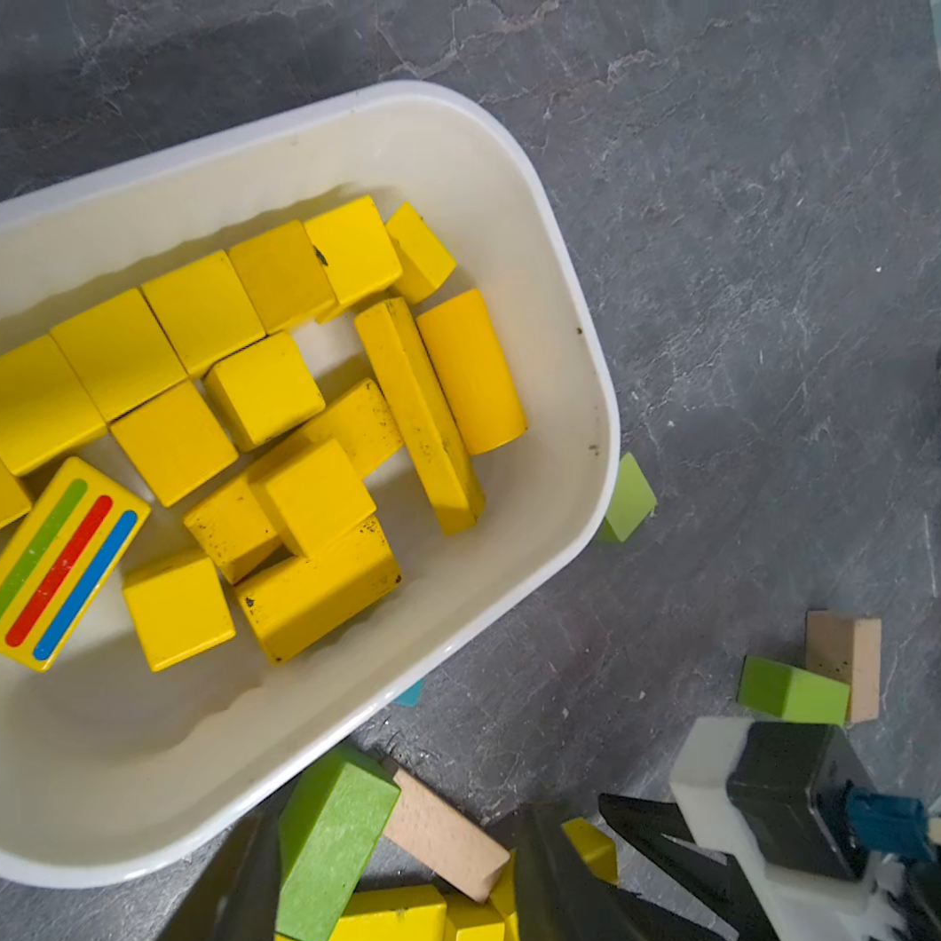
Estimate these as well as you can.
Question: Hand placement for shoving the striped block at (54, 564) away from the gripper: left or right side of it, from the camera's view?
Answer: right

Question: Which arrow key, left or right, moves a cursor on this image from the yellow building blocks at (262, 398) toward the striped block at (54, 564)?
Answer: left

Question: If the gripper moved a little to the left in this view, would it get closer to the yellow building blocks at (262, 398)?
Answer: yes

